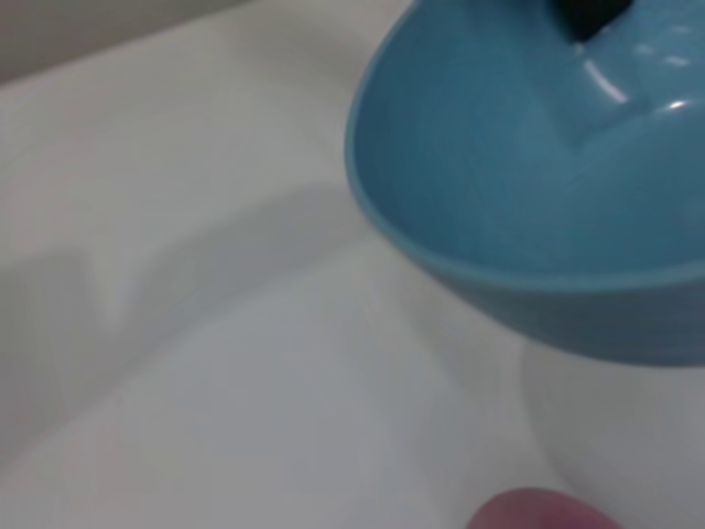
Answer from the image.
Does pixel (423, 349) fall at a range of less than 400 millimetres from the camera? Yes or no? yes
What distance separates pixel (202, 283) from the camera? Answer in a sentence. The distance from the camera to pixel (202, 283) is 340 millimetres.
Pixel (128, 456) and pixel (23, 297): which of them is farther from the lens? Answer in a sentence. Out of pixel (128, 456) and pixel (23, 297), the one further from the camera is pixel (23, 297).
Tell me which of pixel (154, 257) and pixel (39, 419) is more distant from the lens. Answer in a sentence. Comparing pixel (154, 257) with pixel (39, 419), the object at greater depth is pixel (154, 257).
Estimate the camera's range to pixel (300, 348). Answer in a sentence. From the look of it, pixel (300, 348) is 298 millimetres from the camera.
For the log: distance between pixel (23, 297) and pixel (39, 419)? Answer in a sentence. Going straight from pixel (23, 297) to pixel (39, 419) covers 83 millimetres.
